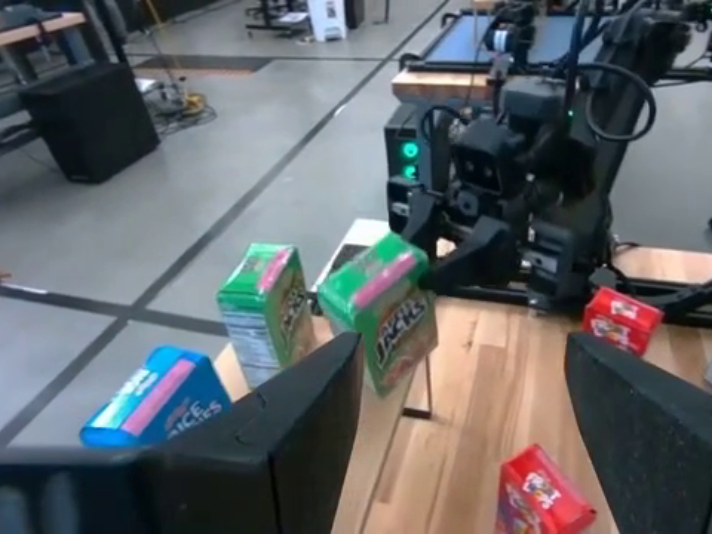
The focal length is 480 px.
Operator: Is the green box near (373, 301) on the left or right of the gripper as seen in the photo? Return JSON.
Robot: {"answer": "left"}
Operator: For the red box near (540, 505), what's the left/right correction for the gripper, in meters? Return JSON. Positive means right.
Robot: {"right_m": 0.078}
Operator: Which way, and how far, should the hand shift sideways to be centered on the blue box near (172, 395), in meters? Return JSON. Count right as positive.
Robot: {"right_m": -0.167}
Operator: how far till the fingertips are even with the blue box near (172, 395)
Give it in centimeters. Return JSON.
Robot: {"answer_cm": 15.3}
